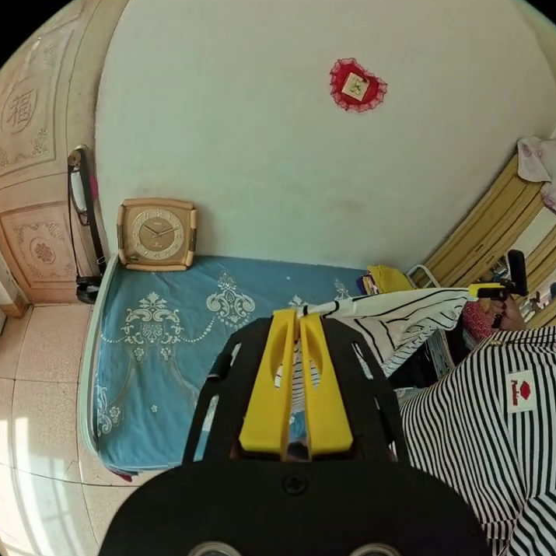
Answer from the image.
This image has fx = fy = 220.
Between the spot at pixel 278,403 and the spot at pixel 335,191, the one that lies farther from the camera is the spot at pixel 335,191.
In camera coordinates, the spot at pixel 141,299 has a depth of 69.8 cm.
The spot at pixel 127,469 sits 34.5 cm from the camera.
The spot at pixel 440,211 and the spot at pixel 215,230 differ in depth, and the closer of them is the spot at pixel 215,230.
As the crow flies, the spot at pixel 387,230 to the spot at pixel 141,299 is 112.4 cm.
